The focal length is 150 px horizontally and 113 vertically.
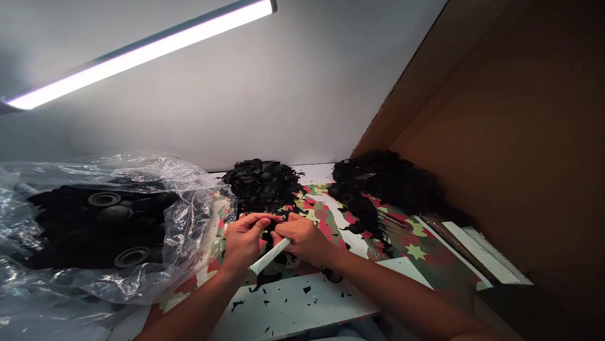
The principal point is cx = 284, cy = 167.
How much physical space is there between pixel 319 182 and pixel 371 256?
0.277m

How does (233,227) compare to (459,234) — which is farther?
(459,234)

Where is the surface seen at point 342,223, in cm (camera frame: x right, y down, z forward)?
(15.3, 19.5, 38.8)

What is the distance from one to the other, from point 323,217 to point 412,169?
13.66 inches

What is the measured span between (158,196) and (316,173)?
1.510 ft

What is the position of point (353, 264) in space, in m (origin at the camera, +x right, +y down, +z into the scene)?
(0.115, 0.214, 0.247)

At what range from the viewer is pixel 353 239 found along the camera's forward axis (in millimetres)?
355

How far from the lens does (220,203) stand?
42.9 centimetres

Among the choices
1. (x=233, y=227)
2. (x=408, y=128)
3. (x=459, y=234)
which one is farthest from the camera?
(x=408, y=128)

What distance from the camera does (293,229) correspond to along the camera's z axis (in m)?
0.243

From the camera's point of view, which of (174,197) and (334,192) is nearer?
(174,197)

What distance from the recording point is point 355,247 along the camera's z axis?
33.9cm

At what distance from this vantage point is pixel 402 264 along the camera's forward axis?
0.313 metres

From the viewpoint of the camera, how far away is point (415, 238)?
14.33 inches

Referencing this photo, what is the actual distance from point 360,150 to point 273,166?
1.128 ft

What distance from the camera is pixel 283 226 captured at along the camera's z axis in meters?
0.256

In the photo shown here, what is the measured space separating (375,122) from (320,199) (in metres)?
0.369

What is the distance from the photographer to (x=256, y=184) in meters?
0.445

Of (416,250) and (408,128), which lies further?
(408,128)

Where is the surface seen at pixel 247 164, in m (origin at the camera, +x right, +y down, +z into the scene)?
(-0.123, -0.014, 0.495)

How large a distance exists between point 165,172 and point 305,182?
389 mm

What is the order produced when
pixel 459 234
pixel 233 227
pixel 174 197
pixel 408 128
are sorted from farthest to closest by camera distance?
pixel 408 128 → pixel 459 234 → pixel 174 197 → pixel 233 227

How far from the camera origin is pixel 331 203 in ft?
1.442
